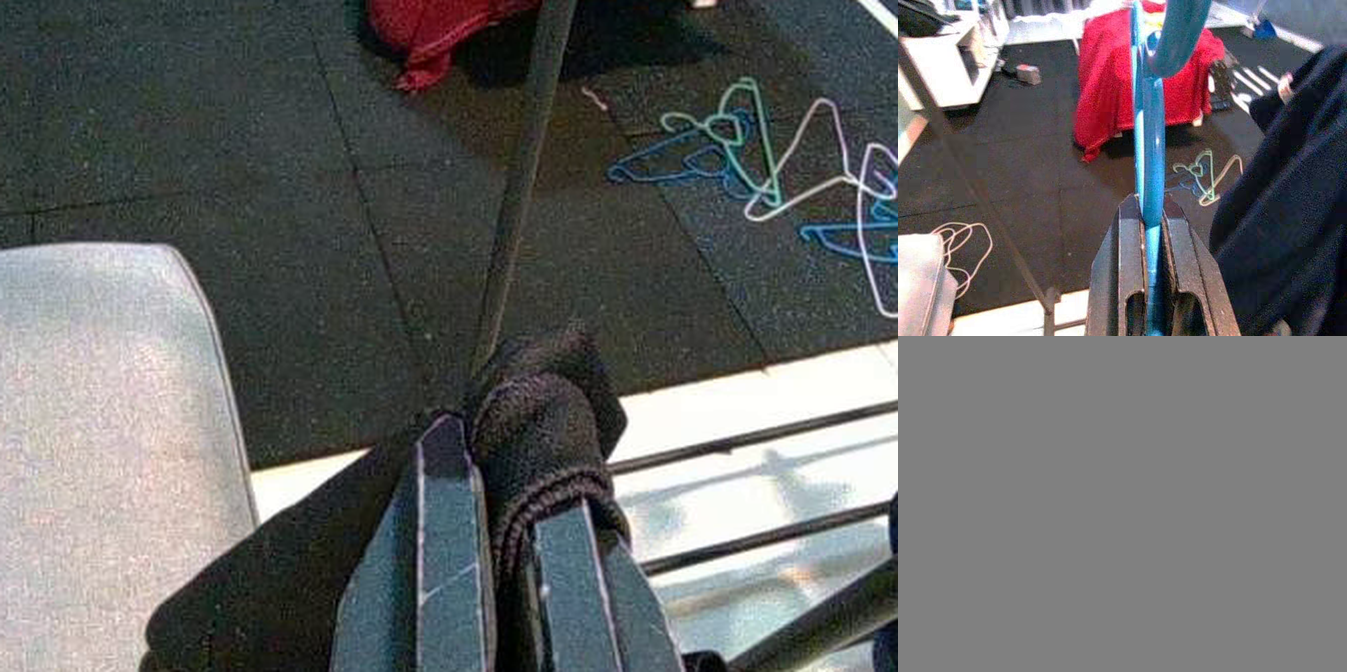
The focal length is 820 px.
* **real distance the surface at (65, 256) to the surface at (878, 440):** 97.1cm
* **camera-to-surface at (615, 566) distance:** 7.9cm
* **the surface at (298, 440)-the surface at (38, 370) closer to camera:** the surface at (38, 370)
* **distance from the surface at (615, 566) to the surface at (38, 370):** 54.2cm
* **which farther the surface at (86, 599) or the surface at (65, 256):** the surface at (65, 256)
